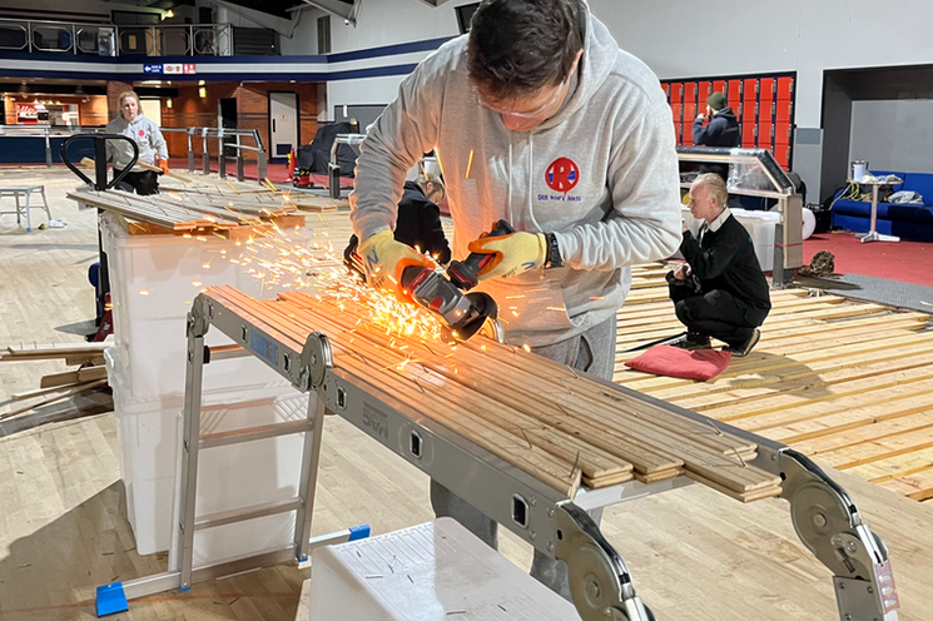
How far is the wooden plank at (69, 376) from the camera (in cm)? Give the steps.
Opposite edges: (40, 381), (106, 371)
Physical span ≈ 31.5 cm
Span in pixels = sqrt((106 - 40)^2 + (381 - 371)^2) = 67 px
Focal length ≈ 900 px
Depth = focal length * physical span / span in pixels = 900 * 31.5 / 67 = 423.1 cm
